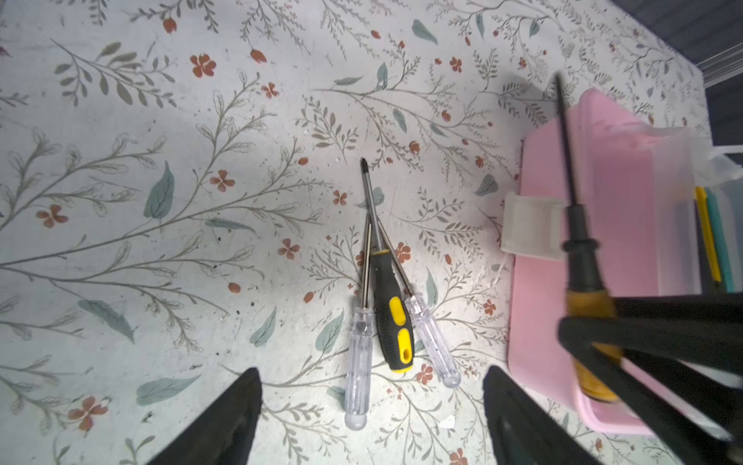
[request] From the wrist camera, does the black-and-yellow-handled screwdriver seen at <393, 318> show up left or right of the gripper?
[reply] Right, judging by the image.
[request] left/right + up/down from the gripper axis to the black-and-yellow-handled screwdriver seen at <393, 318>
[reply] Go 1.7 centimetres right and 5.0 centimetres down.
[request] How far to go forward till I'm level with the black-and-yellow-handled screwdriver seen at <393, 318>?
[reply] Around 8.2 centimetres to go.
